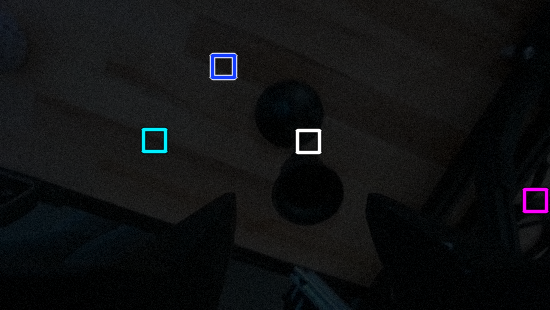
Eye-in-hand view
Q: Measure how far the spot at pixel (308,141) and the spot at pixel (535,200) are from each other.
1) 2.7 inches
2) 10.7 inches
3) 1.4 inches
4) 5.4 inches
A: 2) 10.7 inches
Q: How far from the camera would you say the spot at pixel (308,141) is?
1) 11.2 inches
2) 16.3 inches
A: 1) 11.2 inches
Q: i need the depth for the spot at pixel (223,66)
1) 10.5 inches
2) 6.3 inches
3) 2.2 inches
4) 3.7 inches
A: 1) 10.5 inches
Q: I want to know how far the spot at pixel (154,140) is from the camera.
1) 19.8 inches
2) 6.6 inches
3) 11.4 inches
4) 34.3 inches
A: 3) 11.4 inches
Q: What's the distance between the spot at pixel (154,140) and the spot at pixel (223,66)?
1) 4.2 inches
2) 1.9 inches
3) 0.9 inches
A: 1) 4.2 inches
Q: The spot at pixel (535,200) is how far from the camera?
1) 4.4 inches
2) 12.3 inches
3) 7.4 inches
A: 2) 12.3 inches
